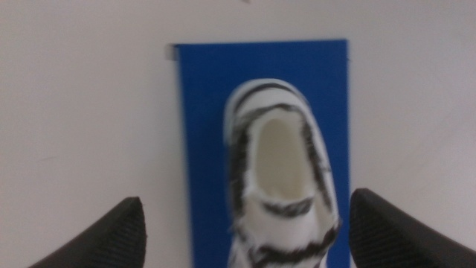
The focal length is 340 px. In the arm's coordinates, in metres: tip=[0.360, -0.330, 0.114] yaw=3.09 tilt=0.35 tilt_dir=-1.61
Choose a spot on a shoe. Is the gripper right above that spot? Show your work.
Shoe: pixel (286, 222)
Going straight down, the gripper lands at: (248, 207)
Error right in the image: about 0.016 m
Error up in the image: about -0.006 m
Image right, in the arm's axes = (cos(yaw), sin(yaw)) = (cos(3.09), sin(3.09)) = (-0.999, 0.052)
Image up, in the arm's axes = (-sin(yaw), cos(yaw)) = (-0.052, -0.999)
Move = error right * image right + error up * image up = 0.016 * (-0.999, 0.052) + (-0.006) * (-0.052, -0.999) = (-0.016, 0.007) m
Target = tip + move = (0.360, -0.330) + (-0.016, 0.007) = (0.344, -0.323) m
Distance to move = sqrt((-0.016)^2 + 0.007^2) = 0.017 m
Lined up (within 0.02 m)? 0.017 < 0.02, so yes
